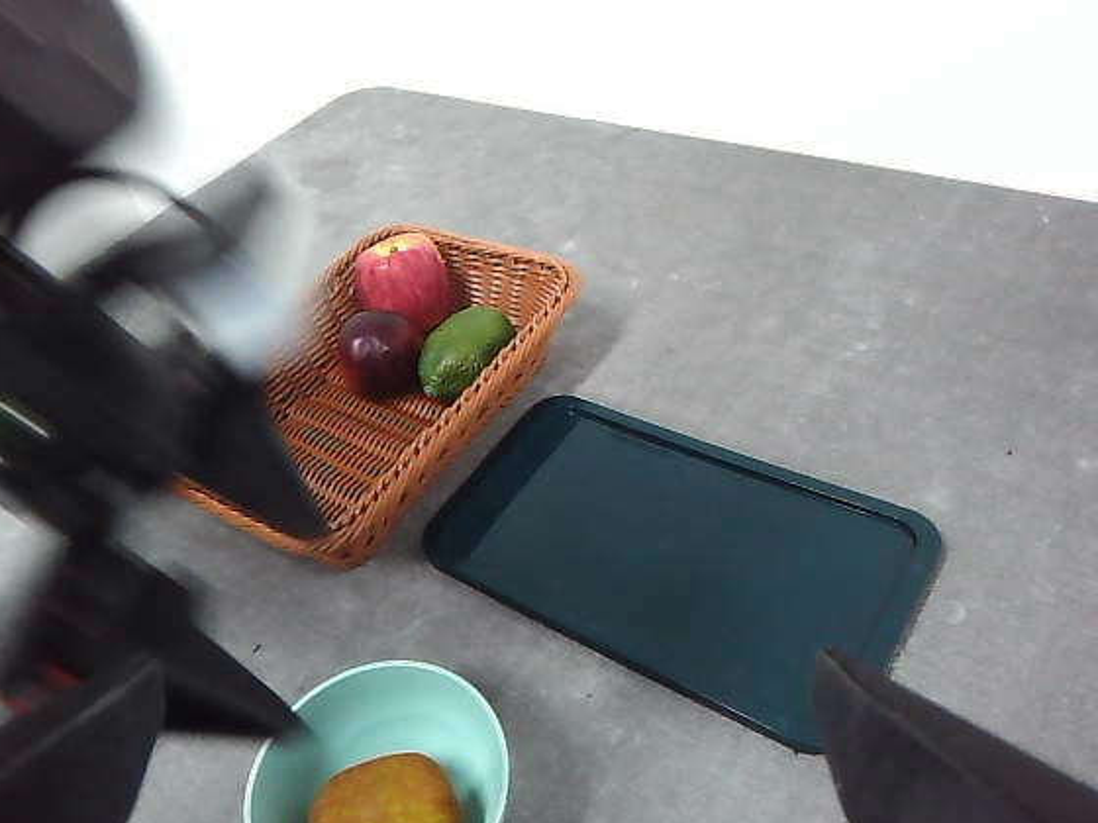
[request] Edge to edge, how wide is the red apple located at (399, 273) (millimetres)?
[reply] Best guess: 66 millimetres.
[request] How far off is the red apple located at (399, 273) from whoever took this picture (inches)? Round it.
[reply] About 25 inches from the camera.
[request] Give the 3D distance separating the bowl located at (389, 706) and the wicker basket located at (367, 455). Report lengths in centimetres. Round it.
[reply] My estimate is 21 centimetres.
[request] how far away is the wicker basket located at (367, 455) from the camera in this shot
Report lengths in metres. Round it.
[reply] 0.60 metres, roughly.
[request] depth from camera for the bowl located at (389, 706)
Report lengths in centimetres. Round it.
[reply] Approximately 45 centimetres.
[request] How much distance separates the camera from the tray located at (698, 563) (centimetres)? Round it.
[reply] 51 centimetres or so.
